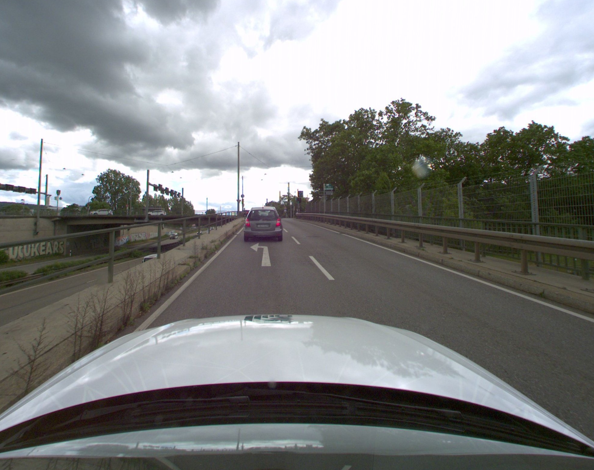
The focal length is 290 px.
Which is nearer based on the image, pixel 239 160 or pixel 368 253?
pixel 368 253

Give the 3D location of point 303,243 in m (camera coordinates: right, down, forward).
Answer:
(0.18, 0.31, 12.61)

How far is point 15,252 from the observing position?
3707 centimetres

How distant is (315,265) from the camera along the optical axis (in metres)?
7.83

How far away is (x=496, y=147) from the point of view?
5850cm

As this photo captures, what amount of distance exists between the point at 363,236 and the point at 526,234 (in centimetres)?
761

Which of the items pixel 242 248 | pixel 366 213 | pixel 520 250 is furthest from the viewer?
pixel 366 213

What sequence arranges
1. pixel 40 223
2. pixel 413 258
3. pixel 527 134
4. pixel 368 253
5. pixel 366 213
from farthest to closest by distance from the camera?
pixel 527 134, pixel 40 223, pixel 366 213, pixel 368 253, pixel 413 258

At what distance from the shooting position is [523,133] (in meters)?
54.7

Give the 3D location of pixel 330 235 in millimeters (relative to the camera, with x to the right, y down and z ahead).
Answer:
(1654, -3, 15892)

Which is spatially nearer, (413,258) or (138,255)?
(413,258)

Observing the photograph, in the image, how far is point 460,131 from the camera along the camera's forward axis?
53.4 metres

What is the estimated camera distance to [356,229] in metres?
18.2

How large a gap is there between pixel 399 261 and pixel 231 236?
934 centimetres

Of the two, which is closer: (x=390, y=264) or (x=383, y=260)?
(x=390, y=264)

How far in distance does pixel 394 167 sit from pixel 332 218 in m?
10.3

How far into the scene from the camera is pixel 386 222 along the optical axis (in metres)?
13.3

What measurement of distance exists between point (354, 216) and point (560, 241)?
566 inches

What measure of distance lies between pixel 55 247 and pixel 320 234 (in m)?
50.1

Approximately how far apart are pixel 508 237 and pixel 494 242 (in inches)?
12.2

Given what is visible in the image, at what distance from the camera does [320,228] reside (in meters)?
21.8

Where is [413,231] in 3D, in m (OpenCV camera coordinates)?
(4.01, -0.18, 10.86)

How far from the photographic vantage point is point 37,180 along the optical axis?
130 ft
